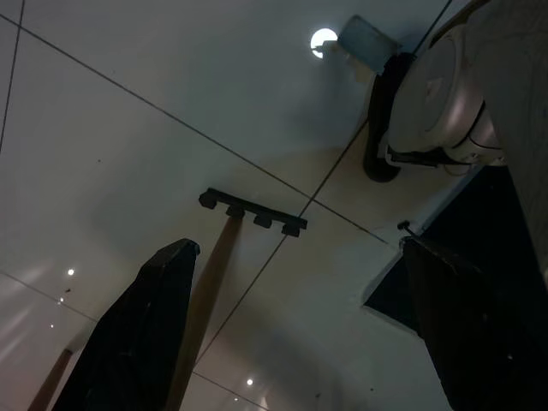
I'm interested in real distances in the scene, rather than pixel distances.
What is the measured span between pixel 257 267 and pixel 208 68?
39.1cm

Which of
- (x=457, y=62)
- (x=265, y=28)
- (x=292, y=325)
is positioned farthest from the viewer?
(x=292, y=325)

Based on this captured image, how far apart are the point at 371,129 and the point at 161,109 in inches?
14.14

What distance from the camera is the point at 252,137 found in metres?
0.601

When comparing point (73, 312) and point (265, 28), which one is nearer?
point (265, 28)

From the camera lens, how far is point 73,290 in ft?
2.879

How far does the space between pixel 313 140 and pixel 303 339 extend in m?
0.482

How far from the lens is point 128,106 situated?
61.0cm

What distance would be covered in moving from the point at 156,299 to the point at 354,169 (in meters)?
0.563

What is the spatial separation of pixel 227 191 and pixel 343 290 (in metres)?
0.316

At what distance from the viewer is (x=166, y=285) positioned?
0.084 metres

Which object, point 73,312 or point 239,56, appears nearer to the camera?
point 239,56

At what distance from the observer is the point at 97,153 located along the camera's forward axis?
0.662 meters

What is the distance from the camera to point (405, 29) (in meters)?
0.493

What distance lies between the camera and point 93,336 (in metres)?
0.069

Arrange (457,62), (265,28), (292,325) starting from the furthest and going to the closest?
(292,325)
(265,28)
(457,62)

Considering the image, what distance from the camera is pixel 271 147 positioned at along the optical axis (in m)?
0.603

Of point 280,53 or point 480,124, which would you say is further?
point 280,53

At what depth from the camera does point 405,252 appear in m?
0.110

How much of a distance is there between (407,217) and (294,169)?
0.225 m

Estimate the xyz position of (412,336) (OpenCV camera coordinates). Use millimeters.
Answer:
(291, 280, 757)

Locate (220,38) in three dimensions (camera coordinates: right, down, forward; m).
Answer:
(-0.090, -0.264, 0.542)

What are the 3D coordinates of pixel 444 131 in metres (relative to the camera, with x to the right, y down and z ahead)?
(0.119, -0.054, 0.249)
